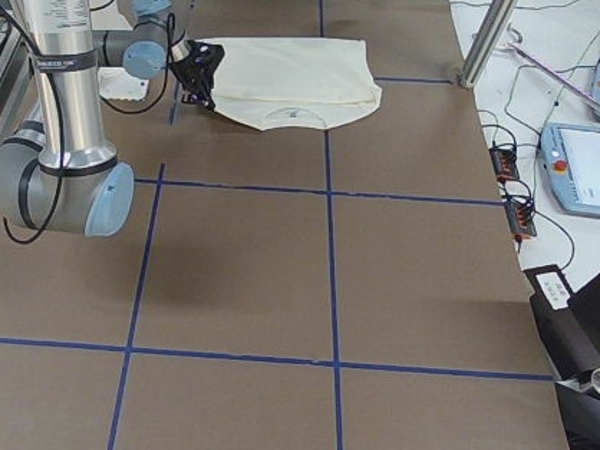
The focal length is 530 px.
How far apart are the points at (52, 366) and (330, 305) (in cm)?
55.3
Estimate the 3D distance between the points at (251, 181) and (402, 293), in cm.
42.0
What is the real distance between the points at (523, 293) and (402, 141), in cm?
44.8
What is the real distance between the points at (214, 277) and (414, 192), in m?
0.512
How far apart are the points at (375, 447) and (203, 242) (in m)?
0.517
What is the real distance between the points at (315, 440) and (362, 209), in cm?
51.3
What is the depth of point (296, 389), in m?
0.978
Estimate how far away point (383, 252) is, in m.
1.144
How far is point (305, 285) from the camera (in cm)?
109.8
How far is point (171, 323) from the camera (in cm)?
105.0
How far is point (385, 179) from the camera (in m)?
1.260
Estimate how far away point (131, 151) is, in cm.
130.5
